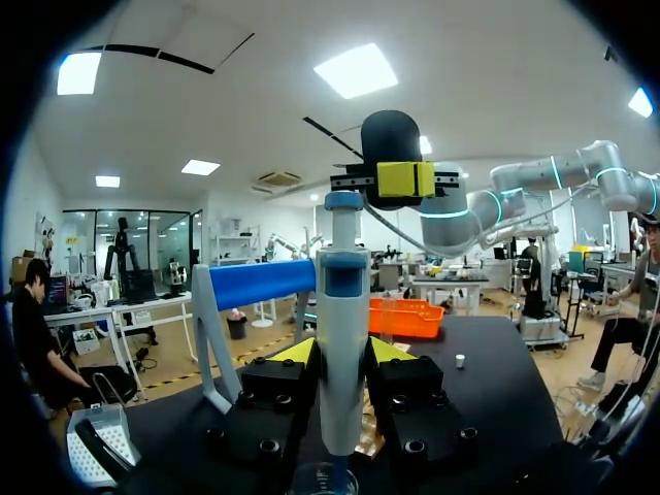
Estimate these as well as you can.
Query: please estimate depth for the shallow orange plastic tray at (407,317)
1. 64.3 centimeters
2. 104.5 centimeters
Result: 1. 64.3 centimeters
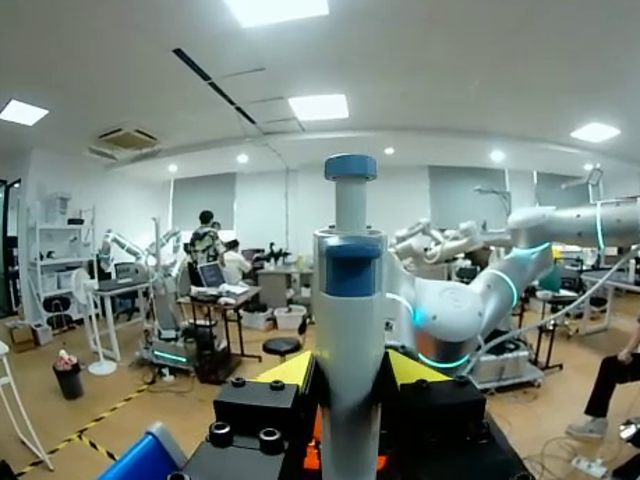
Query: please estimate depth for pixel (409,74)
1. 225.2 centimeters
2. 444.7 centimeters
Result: 1. 225.2 centimeters
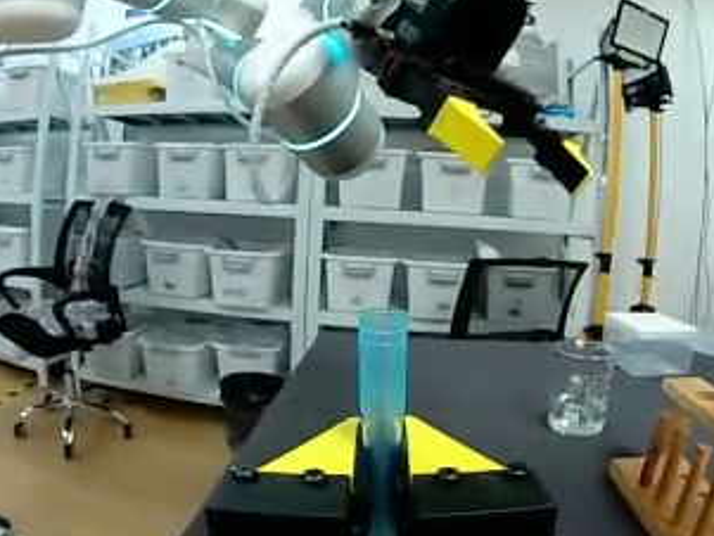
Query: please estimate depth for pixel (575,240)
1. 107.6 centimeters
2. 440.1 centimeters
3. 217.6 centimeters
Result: 3. 217.6 centimeters
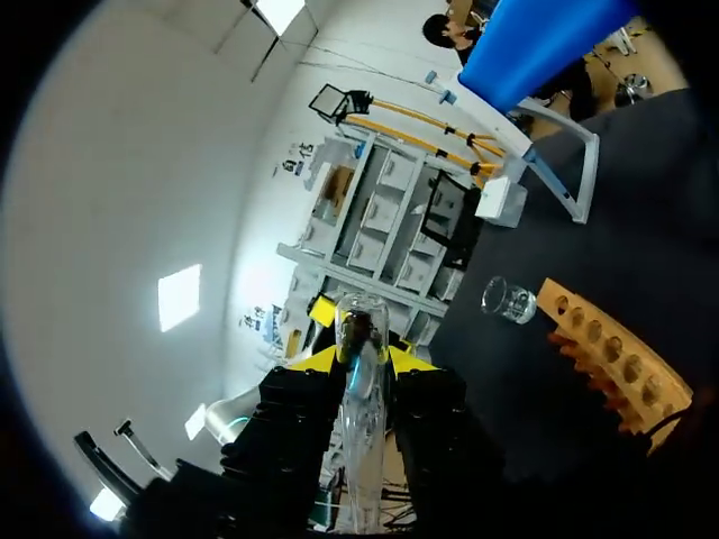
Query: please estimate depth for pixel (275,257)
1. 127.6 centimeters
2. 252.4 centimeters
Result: 2. 252.4 centimeters
